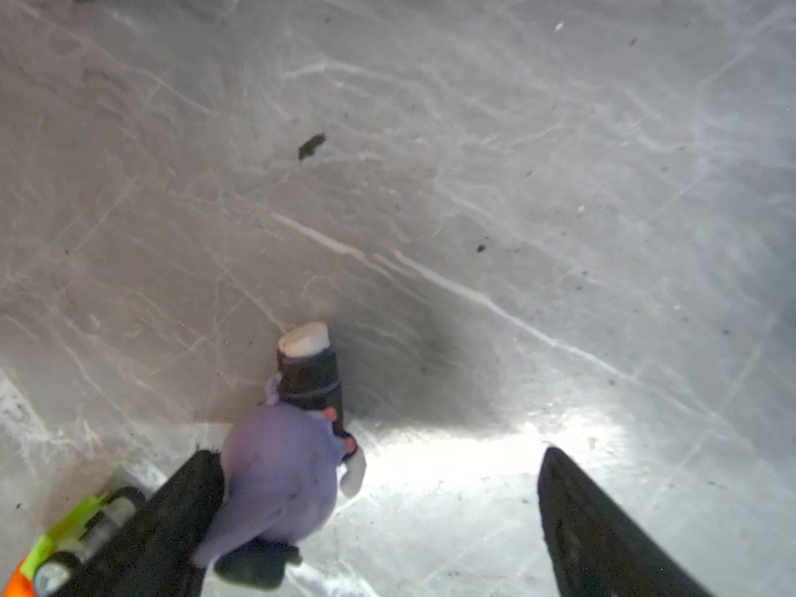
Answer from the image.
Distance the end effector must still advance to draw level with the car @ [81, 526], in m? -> approx. 0.013 m
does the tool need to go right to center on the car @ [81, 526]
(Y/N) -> N
